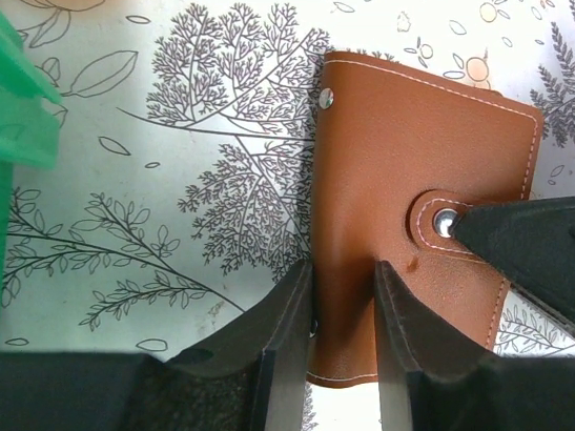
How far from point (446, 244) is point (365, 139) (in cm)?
4.6

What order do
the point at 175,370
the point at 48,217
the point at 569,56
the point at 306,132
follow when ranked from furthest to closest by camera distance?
the point at 569,56, the point at 306,132, the point at 48,217, the point at 175,370

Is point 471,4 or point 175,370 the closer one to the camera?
point 175,370

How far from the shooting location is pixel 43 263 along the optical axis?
5.19 inches

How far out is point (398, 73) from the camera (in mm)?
140

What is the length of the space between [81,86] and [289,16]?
66 millimetres

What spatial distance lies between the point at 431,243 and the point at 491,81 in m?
0.08

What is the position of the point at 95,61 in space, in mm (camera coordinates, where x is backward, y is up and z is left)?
(-133, 43, 53)

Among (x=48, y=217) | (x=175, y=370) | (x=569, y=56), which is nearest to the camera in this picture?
(x=175, y=370)

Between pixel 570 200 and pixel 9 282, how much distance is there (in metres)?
0.16

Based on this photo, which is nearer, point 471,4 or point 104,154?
point 104,154

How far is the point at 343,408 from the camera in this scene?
0.16m

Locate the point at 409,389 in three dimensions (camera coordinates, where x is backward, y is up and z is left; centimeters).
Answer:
(-5.3, -2.1, -1.5)

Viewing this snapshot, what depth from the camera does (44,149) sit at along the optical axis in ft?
0.37

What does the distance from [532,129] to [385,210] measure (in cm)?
6.3

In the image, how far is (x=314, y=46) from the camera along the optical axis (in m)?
0.15

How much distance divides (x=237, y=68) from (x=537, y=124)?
105 millimetres

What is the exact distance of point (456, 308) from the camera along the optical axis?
156 millimetres

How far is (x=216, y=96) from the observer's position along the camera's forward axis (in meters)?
0.14

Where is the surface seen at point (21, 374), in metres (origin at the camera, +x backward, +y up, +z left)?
(-0.035, -0.011, 0.019)

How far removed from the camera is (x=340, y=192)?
139 mm

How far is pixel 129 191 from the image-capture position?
137 mm

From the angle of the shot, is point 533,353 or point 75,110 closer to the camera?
point 75,110
